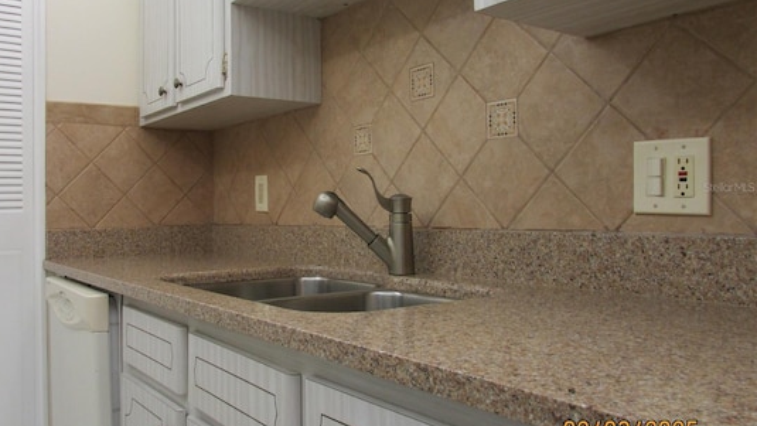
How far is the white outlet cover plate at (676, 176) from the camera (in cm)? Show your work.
Edges: (632, 175), (711, 175)
True span ≈ 13.5 cm
Apparent span = 711 - 632 = 79 px
Focal length ≈ 630 px
Depth = focal length * true span / apparent span = 630 * 13.5 / 79 = 107.7 cm
